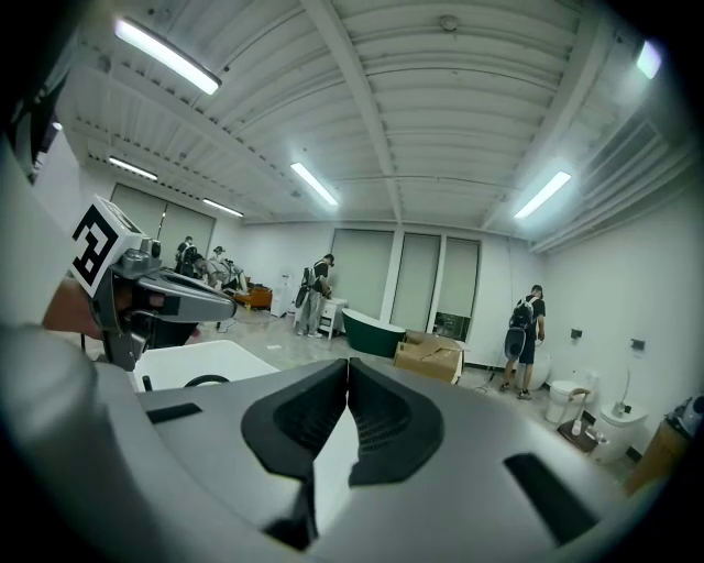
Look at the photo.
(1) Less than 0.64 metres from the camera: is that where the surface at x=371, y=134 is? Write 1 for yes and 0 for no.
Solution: 0
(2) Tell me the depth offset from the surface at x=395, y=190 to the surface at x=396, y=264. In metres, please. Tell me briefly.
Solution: Roughly 1.05 metres farther from the camera.
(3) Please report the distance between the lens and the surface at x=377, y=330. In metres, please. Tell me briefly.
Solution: 2.88 metres or so.
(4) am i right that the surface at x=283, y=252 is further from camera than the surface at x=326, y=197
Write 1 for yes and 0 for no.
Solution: 1
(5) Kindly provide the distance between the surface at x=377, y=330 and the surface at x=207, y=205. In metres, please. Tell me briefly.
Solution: Just about 6.58 metres.
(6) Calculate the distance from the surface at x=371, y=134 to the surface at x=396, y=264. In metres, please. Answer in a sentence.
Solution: My estimate is 2.59 metres.
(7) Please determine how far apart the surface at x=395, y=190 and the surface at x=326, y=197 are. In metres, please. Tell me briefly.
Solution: Best guess: 1.18 metres.
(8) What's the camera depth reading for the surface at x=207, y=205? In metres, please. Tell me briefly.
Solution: Depth: 4.38 metres.
